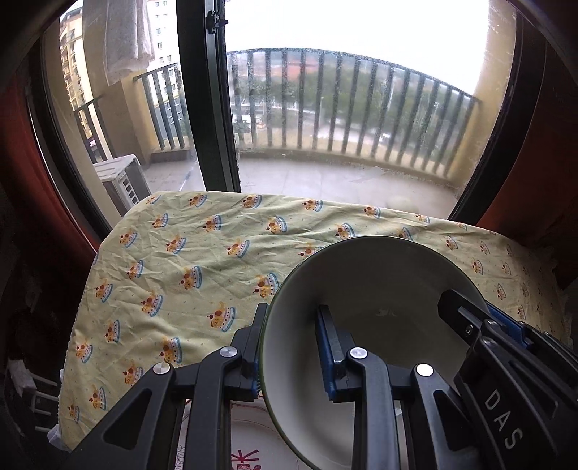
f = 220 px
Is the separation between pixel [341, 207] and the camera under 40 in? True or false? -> True
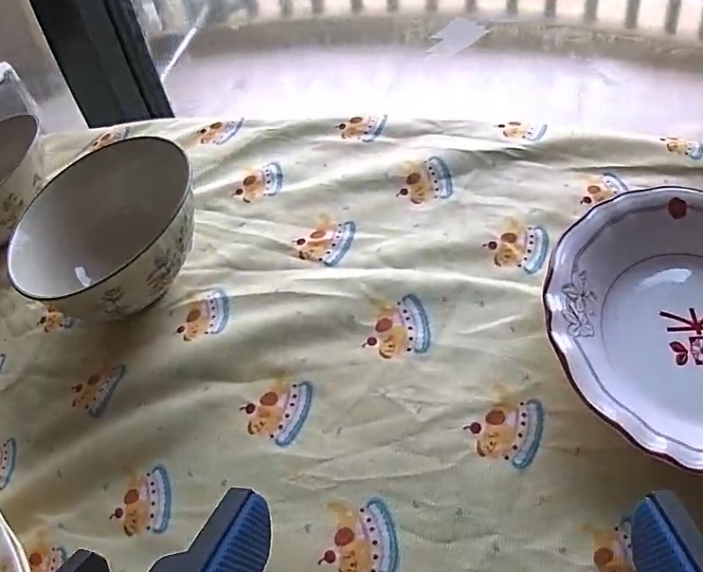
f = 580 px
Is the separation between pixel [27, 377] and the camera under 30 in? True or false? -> True
